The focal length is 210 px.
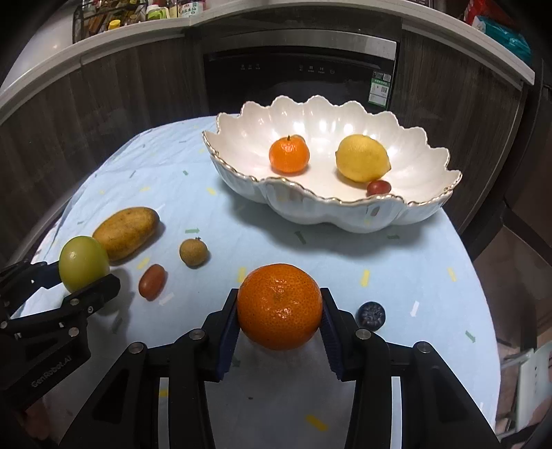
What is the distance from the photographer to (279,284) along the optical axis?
0.315ft

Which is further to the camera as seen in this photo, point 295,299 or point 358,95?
point 358,95

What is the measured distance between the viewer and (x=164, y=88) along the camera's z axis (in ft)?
1.566

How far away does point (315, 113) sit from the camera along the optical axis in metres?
0.297

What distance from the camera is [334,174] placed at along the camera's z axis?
240 millimetres

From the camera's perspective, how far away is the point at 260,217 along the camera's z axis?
20.3cm

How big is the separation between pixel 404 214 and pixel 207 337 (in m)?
0.145

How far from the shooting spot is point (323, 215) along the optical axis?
0.142 metres

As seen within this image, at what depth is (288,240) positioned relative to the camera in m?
0.184

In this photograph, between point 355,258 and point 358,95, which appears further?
point 358,95

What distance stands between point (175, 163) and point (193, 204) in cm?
11.5

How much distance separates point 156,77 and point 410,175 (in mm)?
709

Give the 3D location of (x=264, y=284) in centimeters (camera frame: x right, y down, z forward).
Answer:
(-0.7, 2.2, 9.7)

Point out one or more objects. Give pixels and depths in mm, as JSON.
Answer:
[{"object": "blueberry", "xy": [370, 313], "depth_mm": 126}, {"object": "lemon", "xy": [362, 158], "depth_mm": 195}, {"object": "small red fruit", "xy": [378, 187], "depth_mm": 202}, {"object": "white scalloped bowl", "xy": [345, 218], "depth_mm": 137}]

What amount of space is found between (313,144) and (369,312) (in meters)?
0.251

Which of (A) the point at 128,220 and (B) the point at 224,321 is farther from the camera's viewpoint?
(A) the point at 128,220

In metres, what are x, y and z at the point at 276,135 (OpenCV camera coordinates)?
(-0.004, -0.149, 0.285)

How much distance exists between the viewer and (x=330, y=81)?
1.324ft
